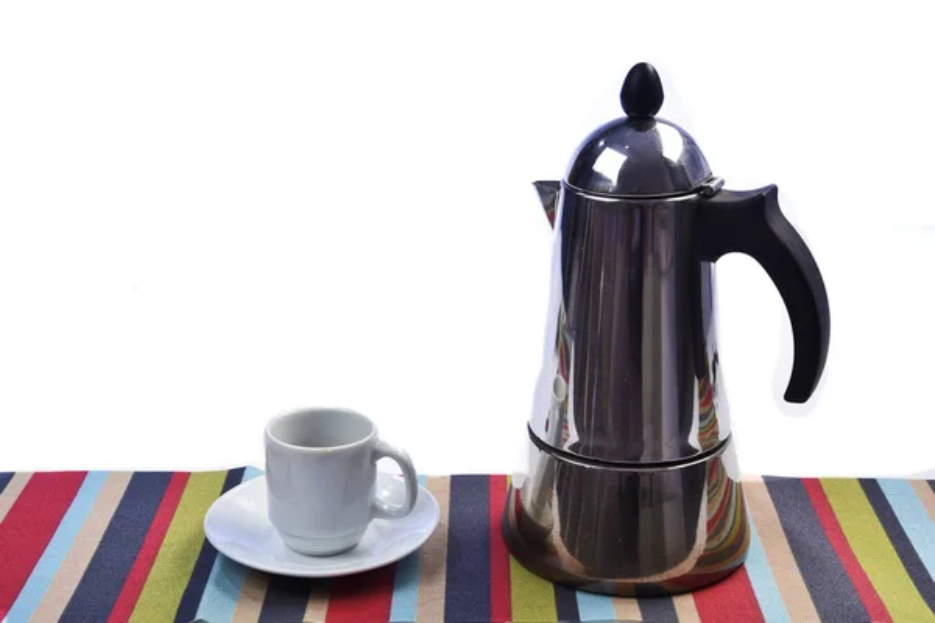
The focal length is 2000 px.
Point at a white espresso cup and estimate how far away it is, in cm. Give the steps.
Location: (329, 478)
Edges: (312, 408), (345, 550)
Span in pixels = √((345 - 312)² + (550 - 408)²) = 146 px
Actual span ≈ 7.0 cm
Distance from the camera = focal length · actual span / span in pixels = 2000 · 7.0 / 146 = 95.9 cm
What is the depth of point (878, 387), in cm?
130.8
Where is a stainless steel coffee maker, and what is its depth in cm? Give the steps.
Location: (649, 363)
Edges: (620, 592), (653, 69)
Span in pixels = √((653 - 620)² + (592 - 69)²) = 524 px
Actual span ≈ 24.8 cm
Distance from the camera = focal length · actual span / span in pixels = 2000 · 24.8 / 524 = 94.7 cm
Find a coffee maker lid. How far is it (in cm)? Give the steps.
Location: (639, 148)
Edges: (586, 192), (673, 123)
Span in pixels = √((673 - 586)² + (192 - 123)²) = 111 px
Actual span ≈ 5.1 cm
Distance from the camera = focal length · actual span / span in pixels = 2000 · 5.1 / 111 = 91.9 cm
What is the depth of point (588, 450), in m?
0.952
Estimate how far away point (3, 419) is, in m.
1.237
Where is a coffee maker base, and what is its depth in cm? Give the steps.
Location: (630, 524)
Edges: (505, 520), (748, 527)
Span in pixels = √((748 - 505)² + (527 - 520)²) = 243 px
Actual span ≈ 11.7 cm
Distance from the camera = focal length · actual span / span in pixels = 2000 · 11.7 / 243 = 96.3 cm
